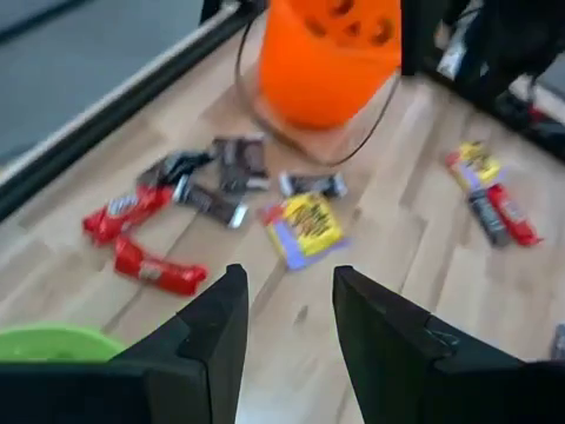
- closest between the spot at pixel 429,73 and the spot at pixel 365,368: The spot at pixel 365,368.
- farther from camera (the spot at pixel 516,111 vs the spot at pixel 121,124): The spot at pixel 516,111.
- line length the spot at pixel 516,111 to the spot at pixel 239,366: 28.0 in.
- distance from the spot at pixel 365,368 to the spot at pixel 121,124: 16.2 in.
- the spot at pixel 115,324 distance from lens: 12.6 in.
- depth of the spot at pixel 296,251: 15.9 in.
